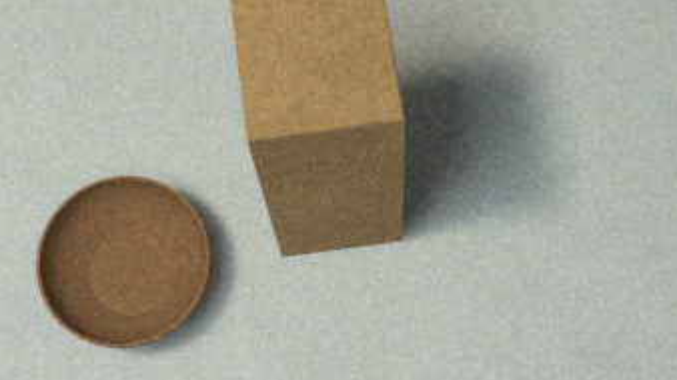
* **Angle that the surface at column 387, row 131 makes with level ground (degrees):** 89
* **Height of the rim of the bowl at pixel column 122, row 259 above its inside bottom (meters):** 0.028
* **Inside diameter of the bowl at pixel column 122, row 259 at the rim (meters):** 0.083
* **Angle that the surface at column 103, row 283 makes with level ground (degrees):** 0
